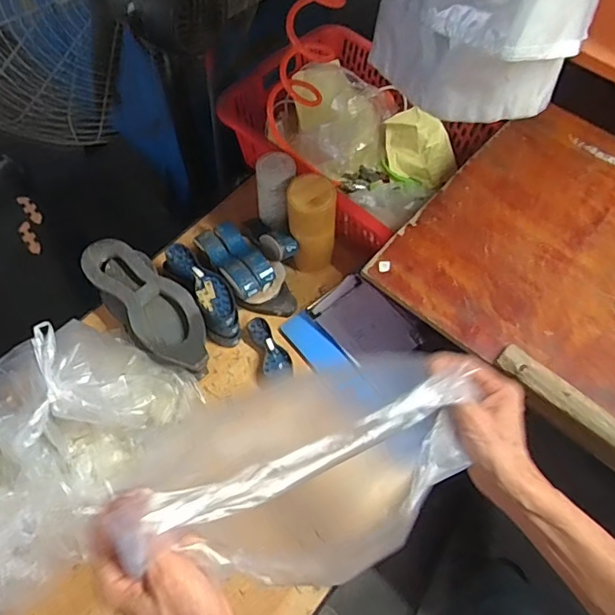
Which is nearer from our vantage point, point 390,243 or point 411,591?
point 390,243

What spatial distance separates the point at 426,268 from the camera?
0.725 meters

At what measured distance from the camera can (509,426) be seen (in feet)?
1.492

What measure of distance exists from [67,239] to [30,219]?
5.05 inches

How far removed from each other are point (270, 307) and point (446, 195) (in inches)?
13.81

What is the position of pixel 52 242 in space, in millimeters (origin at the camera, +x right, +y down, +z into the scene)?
(-761, -194, 1522)

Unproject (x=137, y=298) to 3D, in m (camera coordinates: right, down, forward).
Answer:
(-0.276, -0.015, 0.827)

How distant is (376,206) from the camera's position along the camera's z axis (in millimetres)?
946

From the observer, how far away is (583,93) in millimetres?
896

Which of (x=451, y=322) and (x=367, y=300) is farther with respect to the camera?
(x=367, y=300)

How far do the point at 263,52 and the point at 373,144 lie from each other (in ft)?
1.165

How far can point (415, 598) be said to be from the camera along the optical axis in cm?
131.4

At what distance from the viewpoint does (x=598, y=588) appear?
1.420 ft

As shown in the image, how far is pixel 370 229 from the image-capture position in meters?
0.854

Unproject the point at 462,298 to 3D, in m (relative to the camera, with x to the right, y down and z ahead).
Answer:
(0.214, -0.012, 0.703)

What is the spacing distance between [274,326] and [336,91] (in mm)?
471

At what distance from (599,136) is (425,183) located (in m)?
0.308

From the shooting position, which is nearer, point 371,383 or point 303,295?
point 371,383

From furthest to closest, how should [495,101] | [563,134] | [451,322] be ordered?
[563,134]
[451,322]
[495,101]

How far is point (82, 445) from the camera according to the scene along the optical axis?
0.759m

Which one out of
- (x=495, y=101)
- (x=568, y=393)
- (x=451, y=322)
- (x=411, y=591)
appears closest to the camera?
(x=495, y=101)

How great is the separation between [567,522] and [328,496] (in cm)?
37.7

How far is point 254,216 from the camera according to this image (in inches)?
37.62
